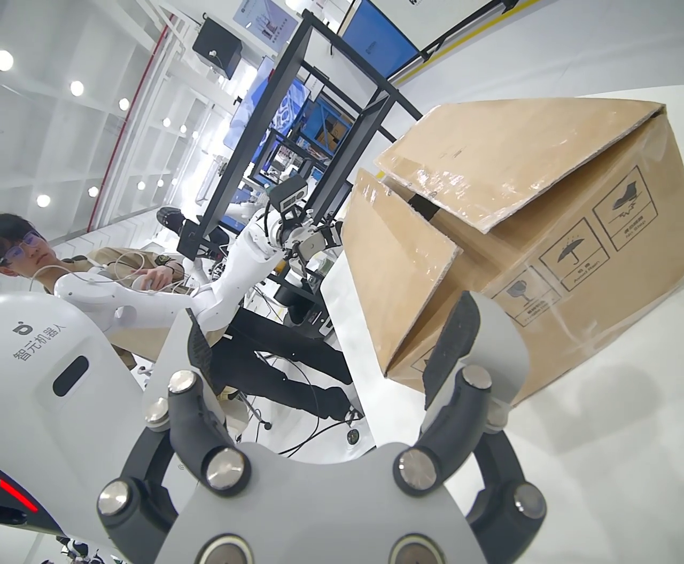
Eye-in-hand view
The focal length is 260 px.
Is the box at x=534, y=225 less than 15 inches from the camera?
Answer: Yes.
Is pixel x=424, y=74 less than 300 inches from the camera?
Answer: Yes.
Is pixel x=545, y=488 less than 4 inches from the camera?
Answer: No.
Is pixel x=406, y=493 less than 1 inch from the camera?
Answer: No.
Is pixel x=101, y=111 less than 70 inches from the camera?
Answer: No.
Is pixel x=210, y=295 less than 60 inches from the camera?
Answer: Yes.
